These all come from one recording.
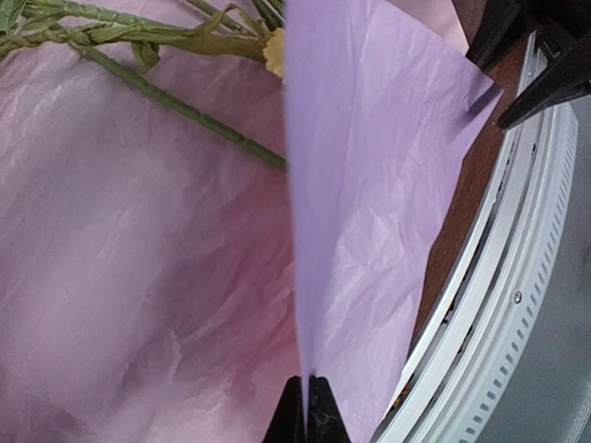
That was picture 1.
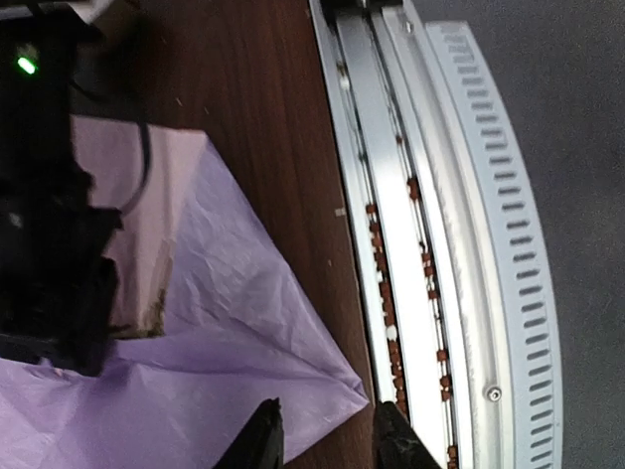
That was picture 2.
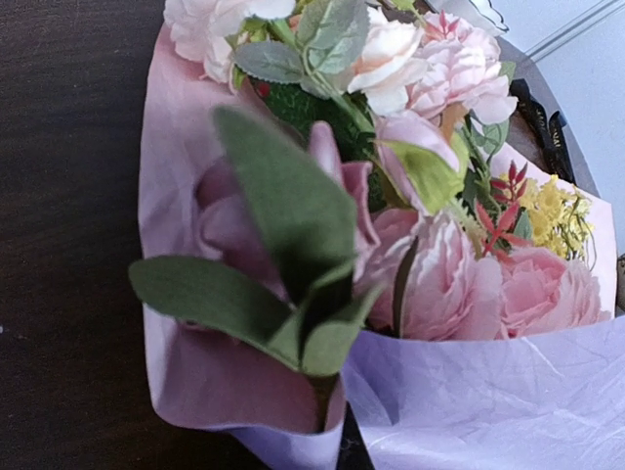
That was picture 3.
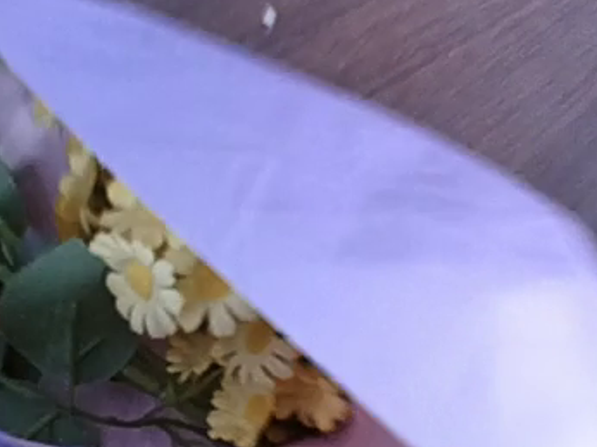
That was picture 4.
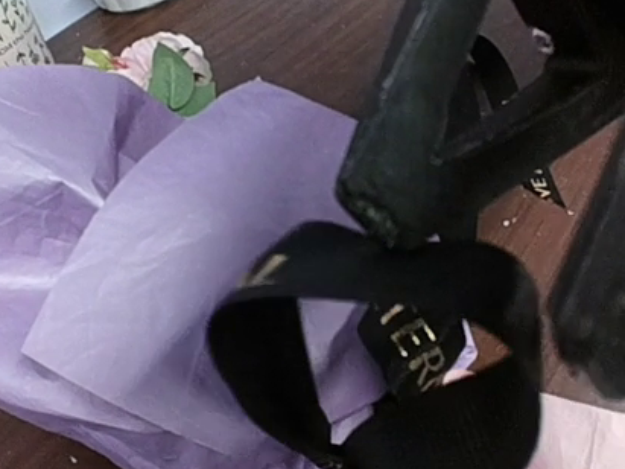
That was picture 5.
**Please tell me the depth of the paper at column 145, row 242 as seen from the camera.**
Approximately 15.2 centimeters.

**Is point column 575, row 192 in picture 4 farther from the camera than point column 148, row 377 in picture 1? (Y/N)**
Y.

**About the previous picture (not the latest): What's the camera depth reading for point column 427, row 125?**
Approximately 18.8 centimeters.

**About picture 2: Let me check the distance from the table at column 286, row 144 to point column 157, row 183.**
Approximately 10.3 centimeters.

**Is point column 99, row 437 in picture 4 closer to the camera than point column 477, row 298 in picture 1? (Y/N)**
Y.

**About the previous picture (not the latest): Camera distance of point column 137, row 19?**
Approximately 16.4 centimeters.

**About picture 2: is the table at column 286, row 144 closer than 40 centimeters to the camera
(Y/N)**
Y.

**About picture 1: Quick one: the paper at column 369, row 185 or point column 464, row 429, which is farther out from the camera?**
Point column 464, row 429.

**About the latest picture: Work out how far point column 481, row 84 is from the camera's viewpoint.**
Approximately 36.9 centimeters.

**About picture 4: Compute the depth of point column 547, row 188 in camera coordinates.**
Approximately 19.9 centimeters.

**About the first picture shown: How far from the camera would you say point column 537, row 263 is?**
Approximately 21.6 centimeters.

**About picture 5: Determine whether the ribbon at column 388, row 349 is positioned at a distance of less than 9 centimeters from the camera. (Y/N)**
N.

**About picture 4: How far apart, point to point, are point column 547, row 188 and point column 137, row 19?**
Approximately 15.3 centimeters.

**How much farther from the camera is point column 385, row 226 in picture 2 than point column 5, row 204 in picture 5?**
5.8 centimeters.

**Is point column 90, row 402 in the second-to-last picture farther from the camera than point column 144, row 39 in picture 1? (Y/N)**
Y.

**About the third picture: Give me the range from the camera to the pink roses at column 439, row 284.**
Approximately 9.2 centimeters.

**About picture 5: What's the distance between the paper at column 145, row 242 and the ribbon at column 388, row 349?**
Approximately 8.0 centimeters.

